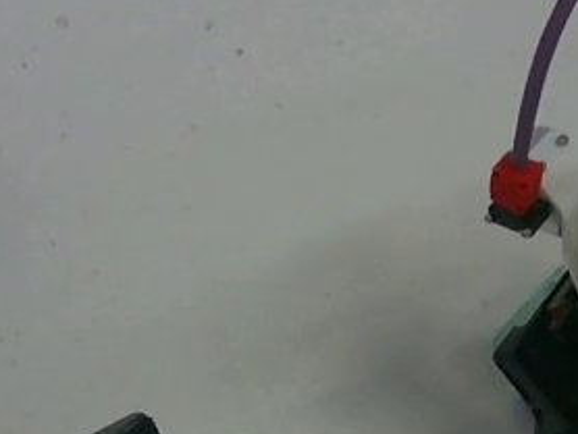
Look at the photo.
The estimated depth of the spot at column 373, row 173 from the camera is 53.7 cm.
The distance from the spot at column 506, row 28 to the spot at column 373, row 173 is 18.6 cm.
Going straight from the spot at column 346, row 125 to the spot at column 279, row 150 covers 5.1 cm.
Measured from the camera, the spot at column 360, row 389 is 46.0 cm away.
Of the spot at column 279, row 150 and the spot at column 506, row 28, the one nearer the lens is the spot at column 279, row 150.
The distance of the spot at column 362, row 129 from the spot at column 123, row 136 is about 15.1 cm.
Looking through the camera, the spot at column 346, row 125 is about 55.3 cm away.
